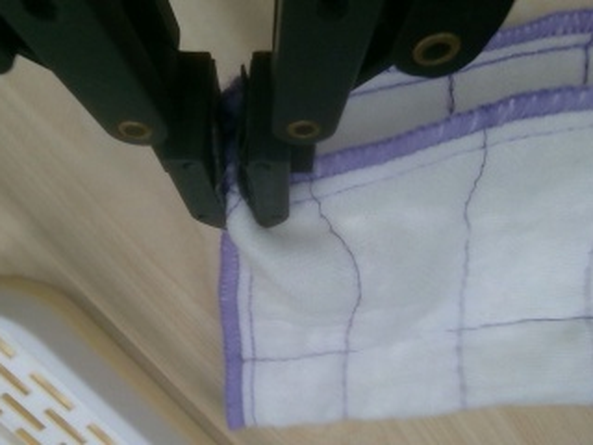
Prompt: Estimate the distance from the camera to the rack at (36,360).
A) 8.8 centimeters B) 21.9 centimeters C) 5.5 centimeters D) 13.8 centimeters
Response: D

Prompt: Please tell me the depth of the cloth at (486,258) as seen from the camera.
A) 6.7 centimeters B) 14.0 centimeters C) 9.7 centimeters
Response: B

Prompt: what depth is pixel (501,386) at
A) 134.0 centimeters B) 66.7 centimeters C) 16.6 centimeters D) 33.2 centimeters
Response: C

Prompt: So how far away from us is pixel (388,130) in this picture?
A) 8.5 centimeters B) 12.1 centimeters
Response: B

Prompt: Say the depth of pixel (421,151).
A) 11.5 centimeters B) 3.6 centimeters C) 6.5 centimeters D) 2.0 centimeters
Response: A

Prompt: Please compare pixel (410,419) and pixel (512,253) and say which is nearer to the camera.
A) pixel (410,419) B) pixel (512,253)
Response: B

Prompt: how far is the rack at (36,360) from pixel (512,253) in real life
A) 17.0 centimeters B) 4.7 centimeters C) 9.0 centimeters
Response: A

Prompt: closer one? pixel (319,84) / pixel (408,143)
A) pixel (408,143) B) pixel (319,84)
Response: B

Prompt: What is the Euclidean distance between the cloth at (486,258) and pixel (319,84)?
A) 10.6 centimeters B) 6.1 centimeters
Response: A

